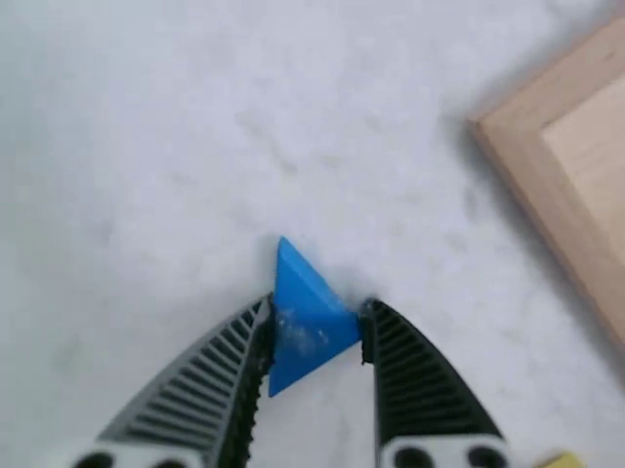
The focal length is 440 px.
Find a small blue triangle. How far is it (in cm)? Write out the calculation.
Position in the image: (293, 292)
Opposite edges: (275, 316), (358, 320)
Size in pixels = √((358 - 275)² + (320 - 316)²) = 83 px
Real size ≈ 2.1 cm
Depth = focal length · real size / size in pixels = 440 · 2.1 / 83 = 11.1 cm
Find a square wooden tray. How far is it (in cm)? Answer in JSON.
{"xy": [547, 156], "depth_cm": 10.2}
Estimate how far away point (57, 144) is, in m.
0.108
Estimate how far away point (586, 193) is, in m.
0.106
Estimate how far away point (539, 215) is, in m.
0.109
